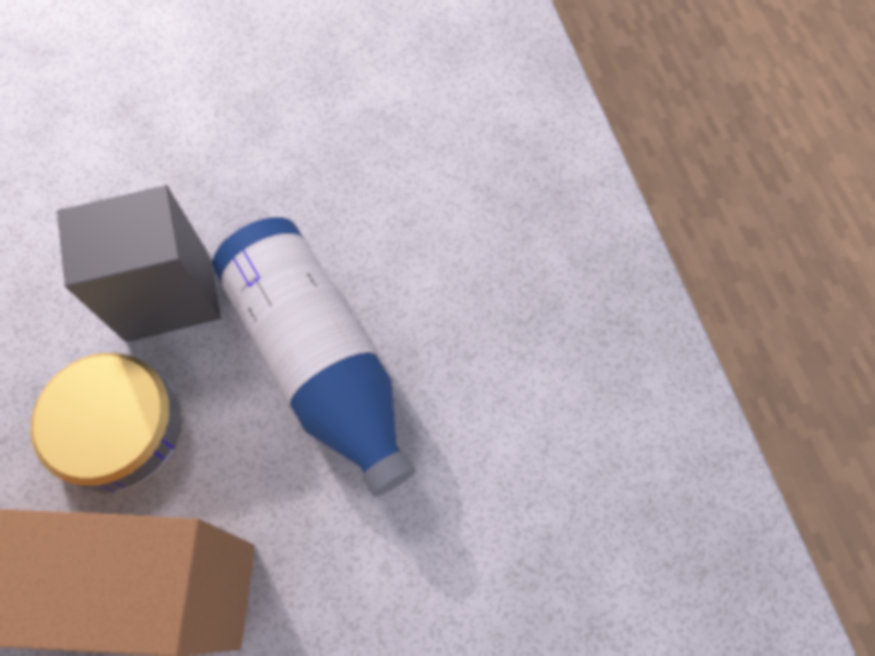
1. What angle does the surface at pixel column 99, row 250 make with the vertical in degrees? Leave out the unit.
90
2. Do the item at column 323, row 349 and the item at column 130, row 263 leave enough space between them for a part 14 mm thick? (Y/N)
N
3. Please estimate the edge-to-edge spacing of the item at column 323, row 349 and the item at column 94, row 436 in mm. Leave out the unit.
62
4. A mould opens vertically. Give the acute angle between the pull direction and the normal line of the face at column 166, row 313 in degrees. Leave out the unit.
90
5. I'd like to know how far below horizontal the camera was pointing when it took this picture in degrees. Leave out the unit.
69
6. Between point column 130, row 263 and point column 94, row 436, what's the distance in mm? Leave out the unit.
110
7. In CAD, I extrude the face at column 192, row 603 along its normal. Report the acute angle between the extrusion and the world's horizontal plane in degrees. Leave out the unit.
2
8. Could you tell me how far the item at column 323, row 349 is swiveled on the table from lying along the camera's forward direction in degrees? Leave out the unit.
31
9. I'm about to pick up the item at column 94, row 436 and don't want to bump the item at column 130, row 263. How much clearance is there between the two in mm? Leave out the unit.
18
